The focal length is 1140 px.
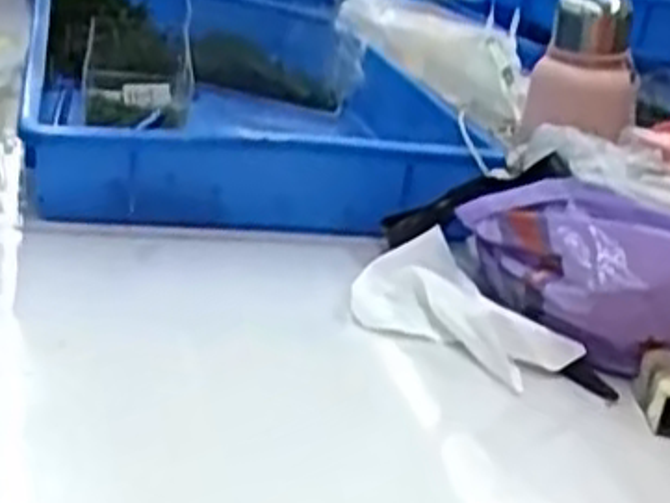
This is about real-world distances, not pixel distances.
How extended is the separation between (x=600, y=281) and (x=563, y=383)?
0.216 ft

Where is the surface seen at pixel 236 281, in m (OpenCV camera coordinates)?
(-0.069, 0.021, 0.793)

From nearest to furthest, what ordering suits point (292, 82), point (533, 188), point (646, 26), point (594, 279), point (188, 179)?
point (594, 279), point (533, 188), point (188, 179), point (292, 82), point (646, 26)

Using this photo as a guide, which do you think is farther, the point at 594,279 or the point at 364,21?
the point at 364,21

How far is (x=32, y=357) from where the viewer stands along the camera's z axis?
2.071 feet

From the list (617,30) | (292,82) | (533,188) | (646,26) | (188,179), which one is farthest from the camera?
(646,26)

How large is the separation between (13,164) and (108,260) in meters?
0.18

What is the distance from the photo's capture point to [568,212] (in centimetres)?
69.9

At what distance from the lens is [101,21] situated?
3.398 feet

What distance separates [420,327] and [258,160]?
186 millimetres

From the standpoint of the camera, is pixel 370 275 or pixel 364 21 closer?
pixel 370 275

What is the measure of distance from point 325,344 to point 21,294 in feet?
0.63

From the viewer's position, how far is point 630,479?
0.70m

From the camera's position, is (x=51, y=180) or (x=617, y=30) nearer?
(x=51, y=180)

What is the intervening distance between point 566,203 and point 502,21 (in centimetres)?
67.5

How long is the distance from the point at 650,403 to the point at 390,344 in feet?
0.51

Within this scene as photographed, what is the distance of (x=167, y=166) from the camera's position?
2.611 feet

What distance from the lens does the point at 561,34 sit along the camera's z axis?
1019 millimetres

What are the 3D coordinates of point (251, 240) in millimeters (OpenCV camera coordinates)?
(-61, -8, 823)

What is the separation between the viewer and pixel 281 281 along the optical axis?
781 millimetres

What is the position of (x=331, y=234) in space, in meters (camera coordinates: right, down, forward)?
(-0.003, -0.012, 0.840)

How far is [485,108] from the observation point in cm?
118.6

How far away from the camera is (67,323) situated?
0.68 metres
